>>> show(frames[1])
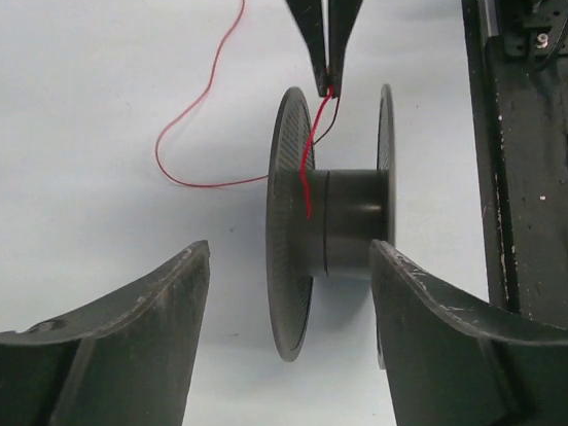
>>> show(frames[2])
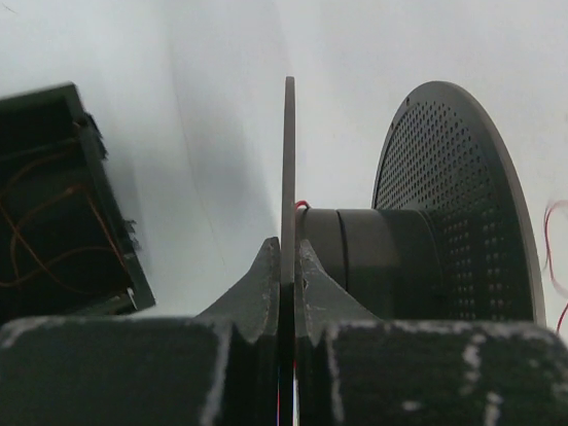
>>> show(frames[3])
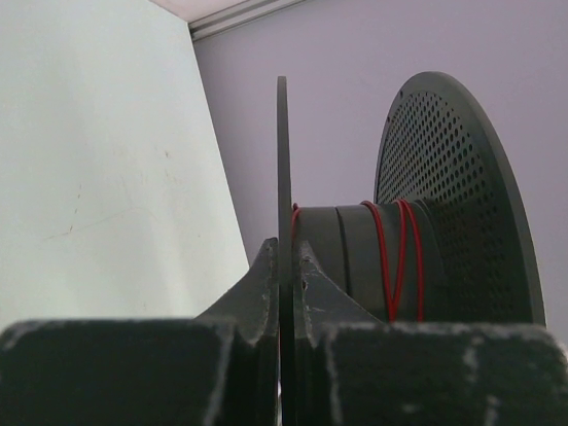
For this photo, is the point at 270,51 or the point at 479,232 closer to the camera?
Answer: The point at 479,232.
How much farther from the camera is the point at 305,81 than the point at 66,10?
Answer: Roughly 30.9cm.
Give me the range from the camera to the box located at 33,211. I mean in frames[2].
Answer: Roughly 34.8cm.
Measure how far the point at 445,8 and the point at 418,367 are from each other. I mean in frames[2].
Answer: Roughly 60.2cm.
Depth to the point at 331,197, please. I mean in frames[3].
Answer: Roughly 76.7cm.
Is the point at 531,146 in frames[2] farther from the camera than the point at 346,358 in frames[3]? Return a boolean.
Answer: True
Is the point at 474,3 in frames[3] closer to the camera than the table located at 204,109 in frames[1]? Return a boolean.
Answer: False
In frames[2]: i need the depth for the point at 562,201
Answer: Roughly 49.6cm.
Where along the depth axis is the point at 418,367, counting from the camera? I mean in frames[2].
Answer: Roughly 3.3cm.
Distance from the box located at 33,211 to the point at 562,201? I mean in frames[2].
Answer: Roughly 58.7cm.
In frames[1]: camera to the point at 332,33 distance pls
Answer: Roughly 19.1cm.
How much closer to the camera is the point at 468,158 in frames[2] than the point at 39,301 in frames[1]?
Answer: 30.1cm.
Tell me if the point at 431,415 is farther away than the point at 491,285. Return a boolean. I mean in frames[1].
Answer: False
